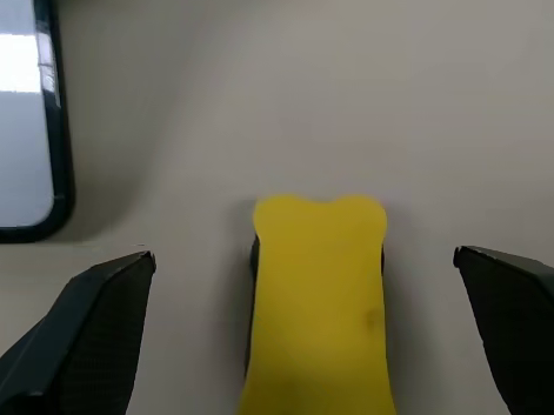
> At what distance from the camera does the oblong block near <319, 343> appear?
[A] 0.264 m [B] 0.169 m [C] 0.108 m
C
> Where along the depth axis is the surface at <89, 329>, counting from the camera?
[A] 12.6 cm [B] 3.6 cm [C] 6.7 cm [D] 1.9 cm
C
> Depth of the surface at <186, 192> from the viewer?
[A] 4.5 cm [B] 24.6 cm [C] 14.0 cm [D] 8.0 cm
C
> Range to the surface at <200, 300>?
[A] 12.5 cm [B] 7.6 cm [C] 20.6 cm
A
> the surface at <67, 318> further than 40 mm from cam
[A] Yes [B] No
A
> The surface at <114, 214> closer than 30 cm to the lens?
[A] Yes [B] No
A
